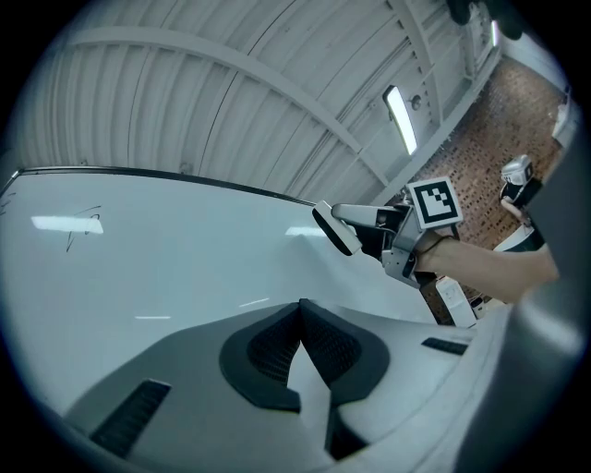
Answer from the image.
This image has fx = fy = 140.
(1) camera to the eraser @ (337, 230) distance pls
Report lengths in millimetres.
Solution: 231 millimetres
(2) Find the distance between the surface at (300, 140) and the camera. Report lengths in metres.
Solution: 1.304 metres
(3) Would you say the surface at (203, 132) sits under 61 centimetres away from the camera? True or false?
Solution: false
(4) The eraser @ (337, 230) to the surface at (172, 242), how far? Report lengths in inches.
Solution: 9.3 inches
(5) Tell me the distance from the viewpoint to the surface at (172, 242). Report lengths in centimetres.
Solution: 12.9 centimetres
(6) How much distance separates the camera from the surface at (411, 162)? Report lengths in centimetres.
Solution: 187.4 centimetres
